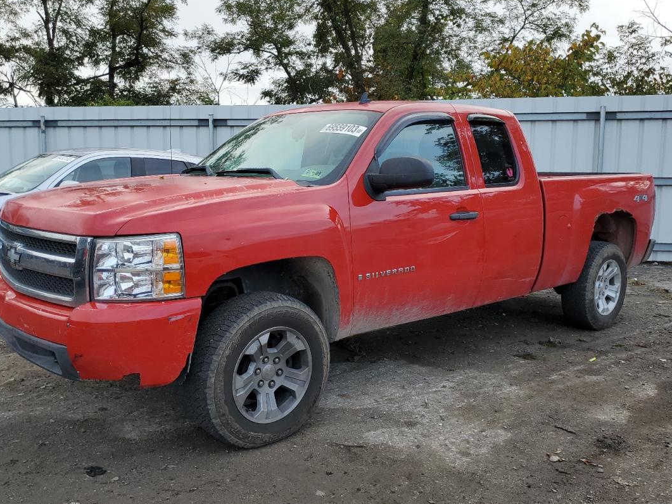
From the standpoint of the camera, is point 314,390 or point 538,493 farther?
point 314,390

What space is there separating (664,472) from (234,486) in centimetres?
222

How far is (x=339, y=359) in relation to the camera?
18.1ft

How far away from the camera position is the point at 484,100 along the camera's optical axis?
11534mm

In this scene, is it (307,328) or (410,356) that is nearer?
(307,328)

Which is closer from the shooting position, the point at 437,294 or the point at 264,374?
the point at 264,374

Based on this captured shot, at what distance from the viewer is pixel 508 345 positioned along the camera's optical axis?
238 inches

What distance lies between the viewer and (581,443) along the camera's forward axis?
156 inches

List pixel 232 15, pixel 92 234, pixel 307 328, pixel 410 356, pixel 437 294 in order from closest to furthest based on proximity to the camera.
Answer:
pixel 92 234 → pixel 307 328 → pixel 437 294 → pixel 410 356 → pixel 232 15

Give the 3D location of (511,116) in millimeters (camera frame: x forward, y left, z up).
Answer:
(5569, -1413, 1095)

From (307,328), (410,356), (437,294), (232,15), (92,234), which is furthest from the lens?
(232,15)

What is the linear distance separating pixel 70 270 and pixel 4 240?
920 mm

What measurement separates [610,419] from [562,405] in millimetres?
321

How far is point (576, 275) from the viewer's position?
6.13m

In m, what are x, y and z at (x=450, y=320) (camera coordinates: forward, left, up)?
(6.89, -1.14, -0.68)

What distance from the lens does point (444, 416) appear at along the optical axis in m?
4.33

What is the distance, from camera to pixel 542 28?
32.3 metres

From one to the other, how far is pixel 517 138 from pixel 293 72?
27.6 m

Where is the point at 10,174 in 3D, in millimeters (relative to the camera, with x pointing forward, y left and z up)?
(7893, 3779, 900)

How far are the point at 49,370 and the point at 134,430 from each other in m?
0.82

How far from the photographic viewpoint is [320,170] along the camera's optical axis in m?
4.29

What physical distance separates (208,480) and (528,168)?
3.46 metres

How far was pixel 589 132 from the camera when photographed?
36.1ft
